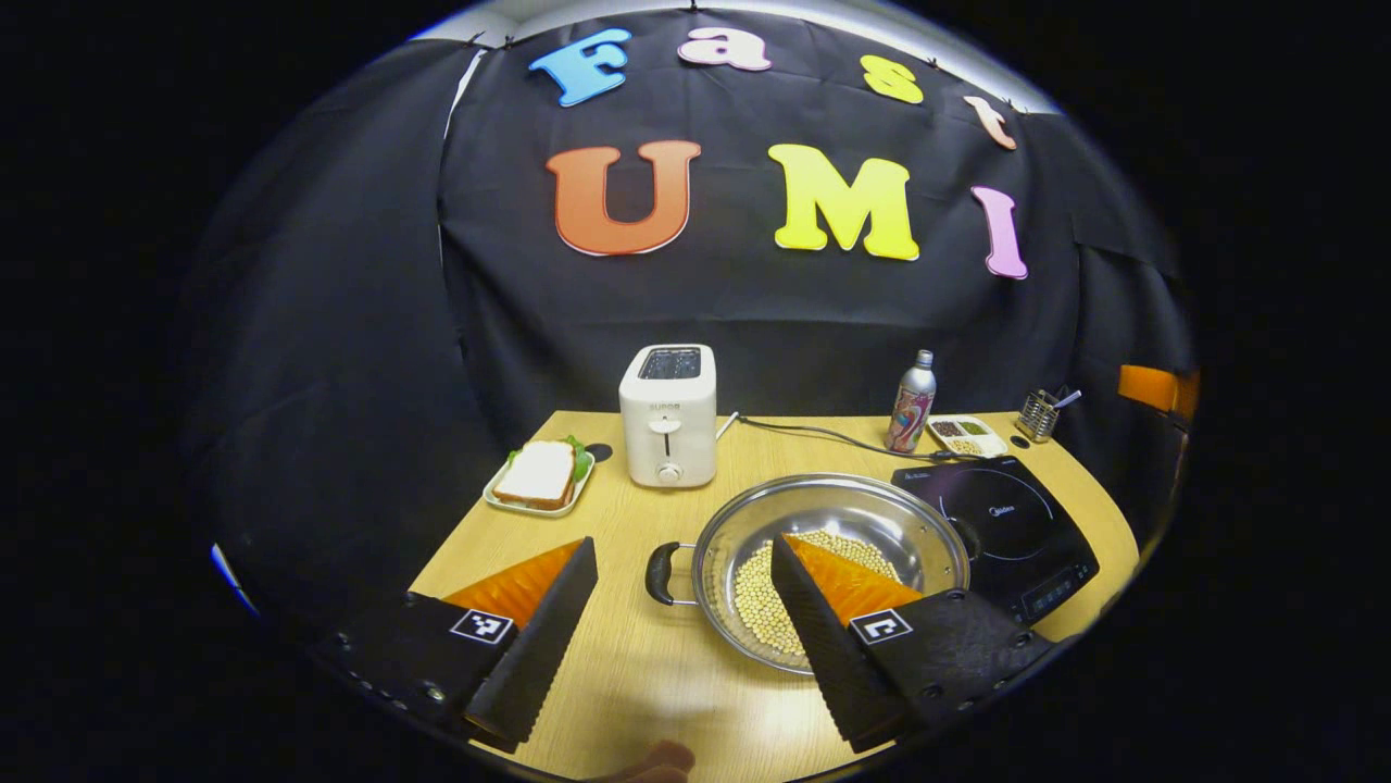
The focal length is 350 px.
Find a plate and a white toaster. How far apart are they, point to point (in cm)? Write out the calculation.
Plate: at (509, 507), depth ≈ 37.8 cm
White toaster: at (668, 378), depth ≈ 43.9 cm
Offset across the image ≈ 27.5 cm
Depth offset = 43.9 − 37.8 = 6.1 cm
Distance = √(offset across the image² + depth offset²) = √(27.5² + 6.1²) = 28.2 cm
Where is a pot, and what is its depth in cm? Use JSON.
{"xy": [852, 507], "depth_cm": 34.1}
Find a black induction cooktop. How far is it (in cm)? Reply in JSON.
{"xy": [982, 482], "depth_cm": 36.5}
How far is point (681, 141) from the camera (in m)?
0.547
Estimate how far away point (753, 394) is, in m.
0.774
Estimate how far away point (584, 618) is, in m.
0.258
